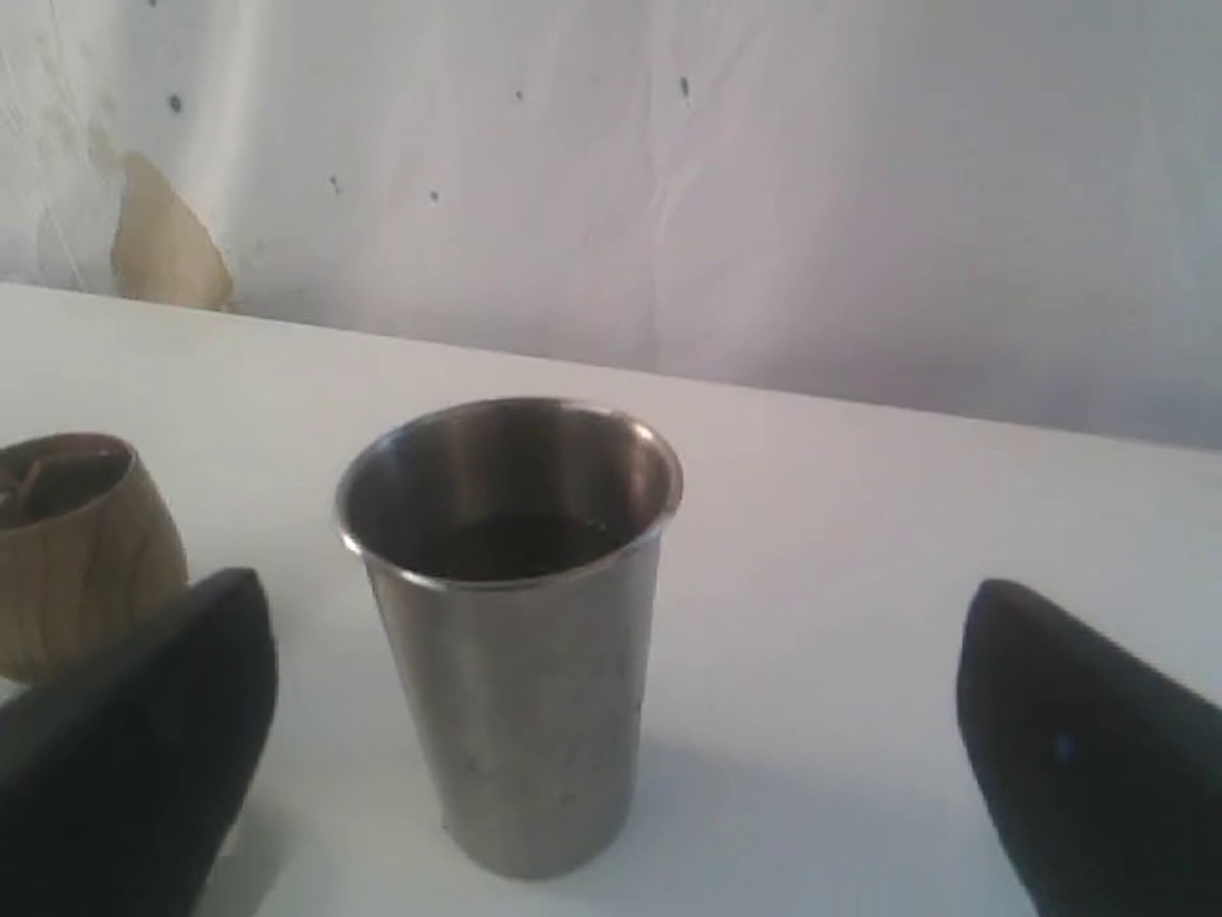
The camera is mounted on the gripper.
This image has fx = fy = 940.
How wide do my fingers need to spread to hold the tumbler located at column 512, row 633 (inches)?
2.8
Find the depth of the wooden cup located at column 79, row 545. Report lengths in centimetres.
33.5
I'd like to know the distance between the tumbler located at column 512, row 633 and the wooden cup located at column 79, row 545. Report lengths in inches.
8.0
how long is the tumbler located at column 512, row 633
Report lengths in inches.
5.2
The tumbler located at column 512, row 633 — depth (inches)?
8.5
